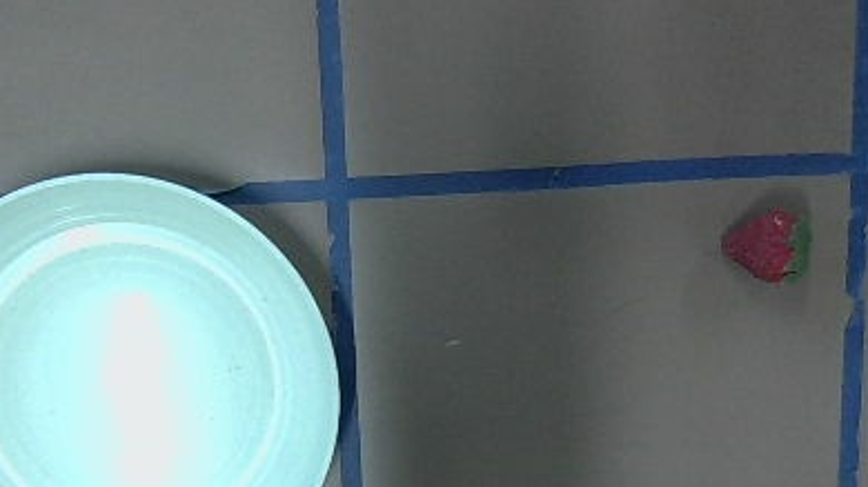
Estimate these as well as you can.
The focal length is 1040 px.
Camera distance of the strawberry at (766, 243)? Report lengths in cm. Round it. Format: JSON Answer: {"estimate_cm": 45}
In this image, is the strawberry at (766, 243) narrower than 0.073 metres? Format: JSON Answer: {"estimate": true}
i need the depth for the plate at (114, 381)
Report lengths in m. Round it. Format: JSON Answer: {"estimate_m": 0.48}
